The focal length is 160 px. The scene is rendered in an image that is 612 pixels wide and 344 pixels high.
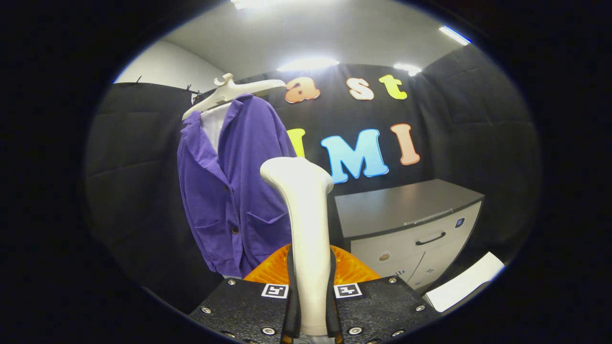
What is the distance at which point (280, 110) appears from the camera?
2.902 feet

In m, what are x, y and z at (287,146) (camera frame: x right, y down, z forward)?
(-0.060, -0.090, 0.385)

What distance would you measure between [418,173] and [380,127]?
1.345ft

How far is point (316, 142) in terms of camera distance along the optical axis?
87.3cm

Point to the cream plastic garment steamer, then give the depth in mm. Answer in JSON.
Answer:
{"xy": [306, 229], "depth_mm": 115}

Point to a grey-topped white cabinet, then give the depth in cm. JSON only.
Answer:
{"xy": [411, 220], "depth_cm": 32.6}

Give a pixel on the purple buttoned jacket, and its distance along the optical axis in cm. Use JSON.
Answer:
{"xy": [229, 186], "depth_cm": 33.5}

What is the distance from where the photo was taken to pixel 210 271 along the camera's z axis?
2.159 ft

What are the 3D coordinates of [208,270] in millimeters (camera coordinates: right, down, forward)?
(-649, 671, 654)

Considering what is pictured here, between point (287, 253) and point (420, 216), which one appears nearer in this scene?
point (287, 253)

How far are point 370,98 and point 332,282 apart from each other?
42.79 inches

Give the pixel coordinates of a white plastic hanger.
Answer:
(229,93)

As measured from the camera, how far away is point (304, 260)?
9.8cm

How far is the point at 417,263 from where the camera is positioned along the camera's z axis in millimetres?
337

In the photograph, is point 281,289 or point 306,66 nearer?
point 281,289

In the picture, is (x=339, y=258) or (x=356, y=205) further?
(x=356, y=205)

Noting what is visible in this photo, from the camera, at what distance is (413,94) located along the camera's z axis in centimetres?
81.7

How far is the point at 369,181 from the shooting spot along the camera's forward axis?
2.794 feet

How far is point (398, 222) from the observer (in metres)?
0.331

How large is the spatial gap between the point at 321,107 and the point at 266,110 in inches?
24.33

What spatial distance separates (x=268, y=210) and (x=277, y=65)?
3.208 metres
